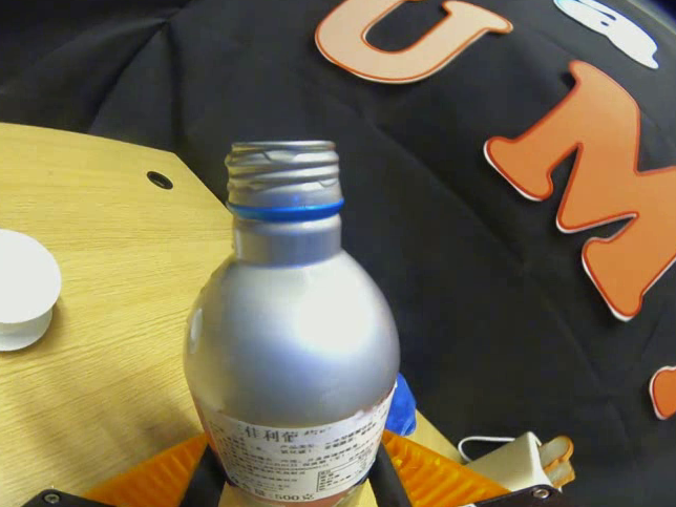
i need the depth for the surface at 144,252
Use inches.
Close to 14in.

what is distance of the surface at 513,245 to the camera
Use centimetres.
I'd say 41cm.

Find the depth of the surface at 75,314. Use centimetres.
Somewhere near 22cm.

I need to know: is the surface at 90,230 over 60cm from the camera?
No

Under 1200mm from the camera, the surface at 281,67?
Yes

